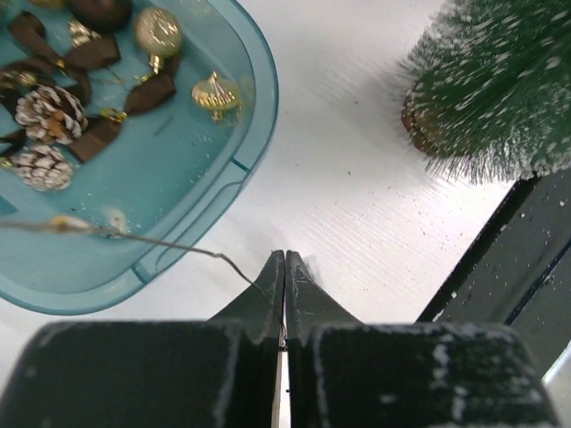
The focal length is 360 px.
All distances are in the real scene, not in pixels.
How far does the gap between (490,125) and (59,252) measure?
0.32 meters

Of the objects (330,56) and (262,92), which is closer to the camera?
(262,92)

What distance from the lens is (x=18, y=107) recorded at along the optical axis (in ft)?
0.89

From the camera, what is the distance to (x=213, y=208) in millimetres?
240

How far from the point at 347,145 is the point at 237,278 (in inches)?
6.10

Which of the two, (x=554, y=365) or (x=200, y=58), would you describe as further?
(x=554, y=365)

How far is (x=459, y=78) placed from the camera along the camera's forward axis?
18.4 centimetres

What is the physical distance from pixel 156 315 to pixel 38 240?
114 millimetres

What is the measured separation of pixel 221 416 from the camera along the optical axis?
3.3 centimetres

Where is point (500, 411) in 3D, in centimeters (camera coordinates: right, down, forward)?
(1.8, 1.6, 2.9)

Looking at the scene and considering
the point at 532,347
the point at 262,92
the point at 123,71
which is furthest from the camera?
the point at 532,347

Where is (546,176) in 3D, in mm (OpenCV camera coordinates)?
(240, -35, 322)

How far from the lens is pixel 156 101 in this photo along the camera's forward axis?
0.986ft

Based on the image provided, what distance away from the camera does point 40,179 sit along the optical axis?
28.1 centimetres

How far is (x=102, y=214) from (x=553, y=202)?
409 millimetres

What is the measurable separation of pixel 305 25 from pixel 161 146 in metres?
0.17

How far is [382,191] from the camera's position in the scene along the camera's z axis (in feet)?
1.06

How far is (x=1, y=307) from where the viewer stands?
1.058 ft

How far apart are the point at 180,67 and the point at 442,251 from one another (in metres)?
0.29

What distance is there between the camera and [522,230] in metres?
0.33

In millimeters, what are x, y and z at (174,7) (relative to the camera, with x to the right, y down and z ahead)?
(-95, -176, 304)

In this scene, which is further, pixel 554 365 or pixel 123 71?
pixel 554 365

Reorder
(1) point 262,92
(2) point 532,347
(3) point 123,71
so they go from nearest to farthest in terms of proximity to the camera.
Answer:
(1) point 262,92 < (3) point 123,71 < (2) point 532,347
